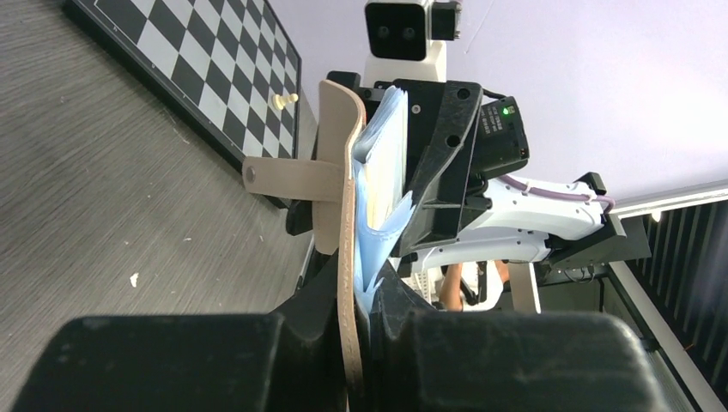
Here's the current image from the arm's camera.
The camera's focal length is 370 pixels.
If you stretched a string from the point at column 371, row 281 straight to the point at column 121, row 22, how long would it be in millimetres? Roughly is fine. 303 millimetres.
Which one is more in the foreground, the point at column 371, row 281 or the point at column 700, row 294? The point at column 371, row 281.
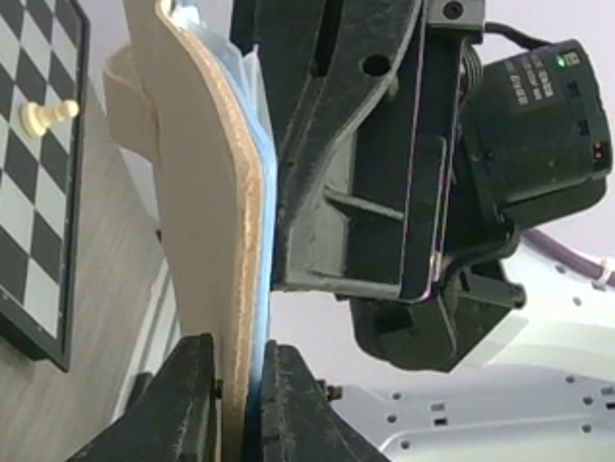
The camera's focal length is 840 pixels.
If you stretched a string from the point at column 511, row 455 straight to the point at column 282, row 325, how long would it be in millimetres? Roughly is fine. 389 millimetres.
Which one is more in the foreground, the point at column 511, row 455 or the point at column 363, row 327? The point at column 363, row 327.
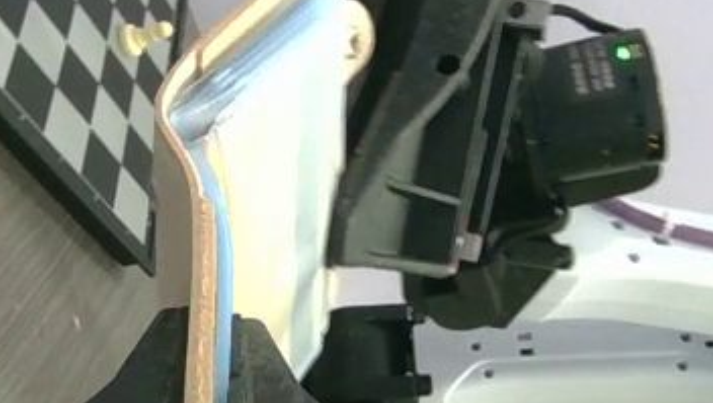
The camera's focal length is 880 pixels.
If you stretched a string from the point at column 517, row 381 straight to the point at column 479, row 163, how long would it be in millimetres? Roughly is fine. 282 millimetres.
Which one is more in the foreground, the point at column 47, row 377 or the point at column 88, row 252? The point at column 47, row 377.
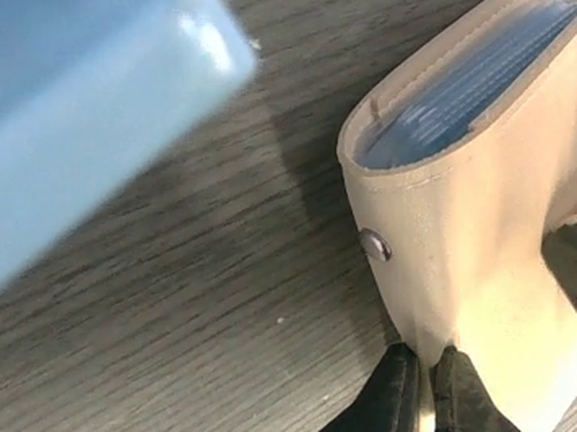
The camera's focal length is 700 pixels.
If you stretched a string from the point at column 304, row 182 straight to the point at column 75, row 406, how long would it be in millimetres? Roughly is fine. 55 millimetres.
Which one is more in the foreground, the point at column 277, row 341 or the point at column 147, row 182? The point at column 147, row 182.
